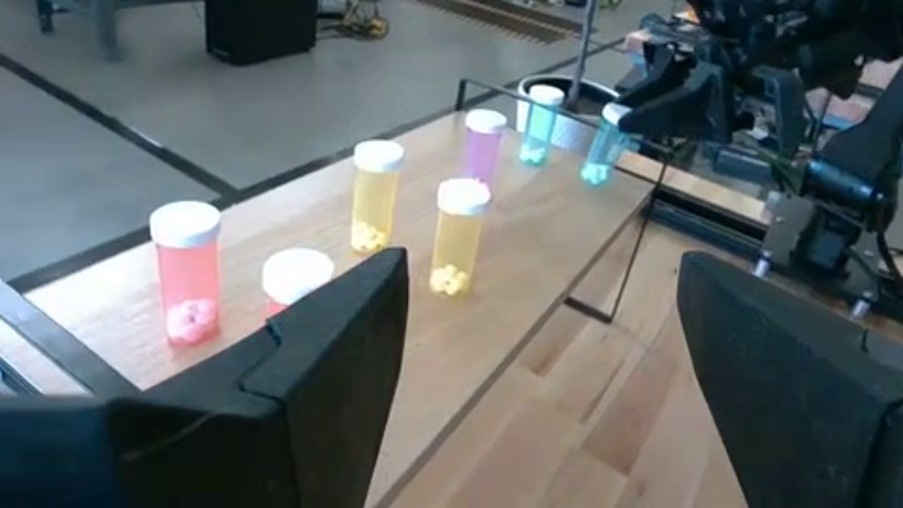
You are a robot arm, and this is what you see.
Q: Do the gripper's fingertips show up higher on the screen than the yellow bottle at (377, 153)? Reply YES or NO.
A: NO
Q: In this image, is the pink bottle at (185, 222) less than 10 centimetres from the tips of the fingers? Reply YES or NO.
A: NO
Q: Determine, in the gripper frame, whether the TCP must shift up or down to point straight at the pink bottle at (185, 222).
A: down
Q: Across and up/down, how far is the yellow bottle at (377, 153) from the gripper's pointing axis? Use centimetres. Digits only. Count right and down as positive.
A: [-7.9, 4.8]
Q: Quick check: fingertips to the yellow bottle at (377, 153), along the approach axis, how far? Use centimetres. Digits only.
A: 22.2
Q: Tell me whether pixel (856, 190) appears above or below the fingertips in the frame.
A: above
